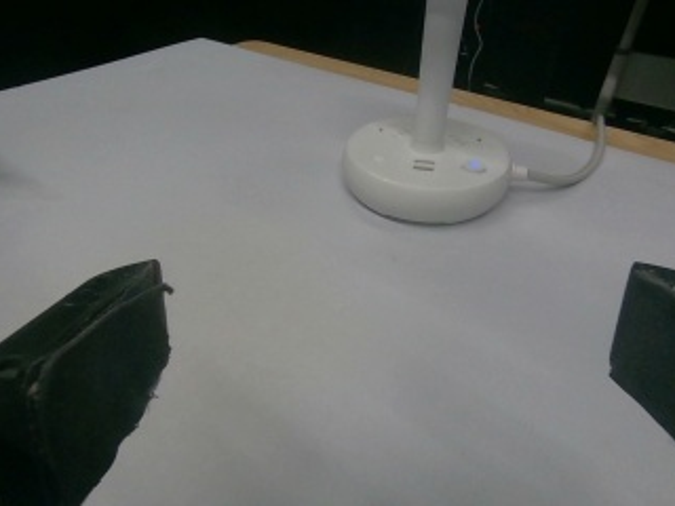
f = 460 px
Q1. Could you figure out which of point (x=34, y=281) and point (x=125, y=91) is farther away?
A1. point (x=125, y=91)

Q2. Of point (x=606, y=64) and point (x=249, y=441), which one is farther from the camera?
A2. point (x=606, y=64)

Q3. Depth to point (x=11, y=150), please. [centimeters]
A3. 37.5

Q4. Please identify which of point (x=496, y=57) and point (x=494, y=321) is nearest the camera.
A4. point (x=494, y=321)

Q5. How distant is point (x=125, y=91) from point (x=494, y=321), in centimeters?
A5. 44.2

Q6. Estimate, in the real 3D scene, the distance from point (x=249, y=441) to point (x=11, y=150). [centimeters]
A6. 34.0

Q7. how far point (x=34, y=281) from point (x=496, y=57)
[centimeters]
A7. 187.4

